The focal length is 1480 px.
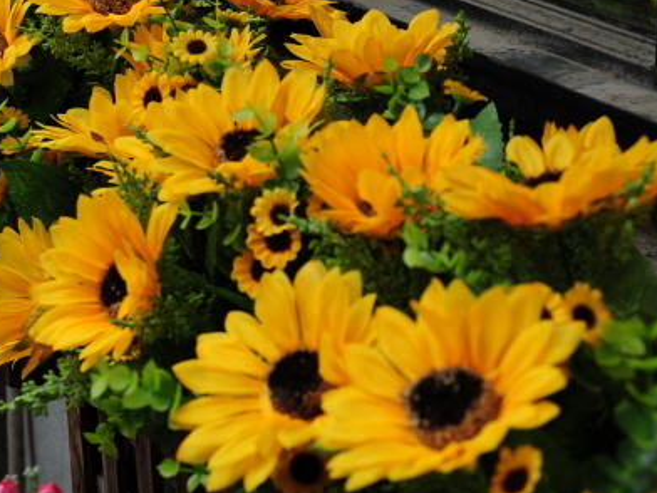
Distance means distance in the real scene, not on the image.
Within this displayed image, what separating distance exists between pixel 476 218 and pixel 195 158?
259 mm

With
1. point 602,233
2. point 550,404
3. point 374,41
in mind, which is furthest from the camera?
point 374,41

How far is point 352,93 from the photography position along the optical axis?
49.7 inches

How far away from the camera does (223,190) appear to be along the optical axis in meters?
1.07

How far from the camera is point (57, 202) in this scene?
1.33 meters

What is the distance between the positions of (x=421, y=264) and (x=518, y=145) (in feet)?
0.42

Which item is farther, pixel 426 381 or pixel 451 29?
pixel 451 29

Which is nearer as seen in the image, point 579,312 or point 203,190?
point 579,312

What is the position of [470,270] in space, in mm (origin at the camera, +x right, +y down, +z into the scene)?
(90, 15, 941)

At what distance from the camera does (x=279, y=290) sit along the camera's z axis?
94 cm

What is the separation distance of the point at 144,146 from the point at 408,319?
0.35m

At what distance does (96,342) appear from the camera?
3.40ft

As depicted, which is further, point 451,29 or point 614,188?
point 451,29

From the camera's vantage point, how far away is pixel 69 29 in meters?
1.38

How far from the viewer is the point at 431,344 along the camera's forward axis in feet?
2.80

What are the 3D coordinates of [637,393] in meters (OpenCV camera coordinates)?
(0.18, 0.08, 0.85)

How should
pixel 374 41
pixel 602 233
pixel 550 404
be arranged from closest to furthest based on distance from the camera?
pixel 550 404
pixel 602 233
pixel 374 41

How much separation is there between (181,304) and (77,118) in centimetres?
25

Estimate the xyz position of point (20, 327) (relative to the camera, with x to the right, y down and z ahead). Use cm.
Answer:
(-25, 7, 122)

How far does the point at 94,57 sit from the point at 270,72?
0.36 meters

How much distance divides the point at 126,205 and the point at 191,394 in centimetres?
16

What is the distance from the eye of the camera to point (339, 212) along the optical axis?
0.99 m

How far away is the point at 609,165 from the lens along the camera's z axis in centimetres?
90
